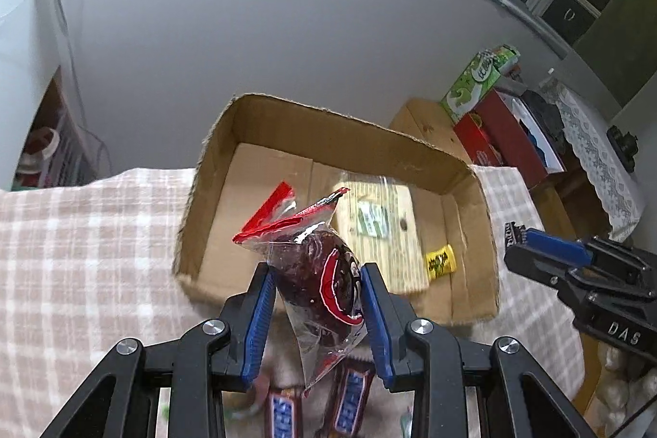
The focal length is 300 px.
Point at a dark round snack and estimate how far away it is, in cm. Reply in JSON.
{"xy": [319, 273], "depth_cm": 11.3}
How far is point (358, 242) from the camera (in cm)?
23.4
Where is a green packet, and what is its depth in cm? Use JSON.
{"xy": [490, 65], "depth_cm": 71.2}
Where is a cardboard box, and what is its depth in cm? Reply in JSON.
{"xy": [263, 140], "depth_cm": 28.4}
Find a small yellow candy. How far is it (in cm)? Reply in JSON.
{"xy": [442, 262], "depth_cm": 27.2}
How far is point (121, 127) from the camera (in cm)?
65.5
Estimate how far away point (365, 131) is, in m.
0.272
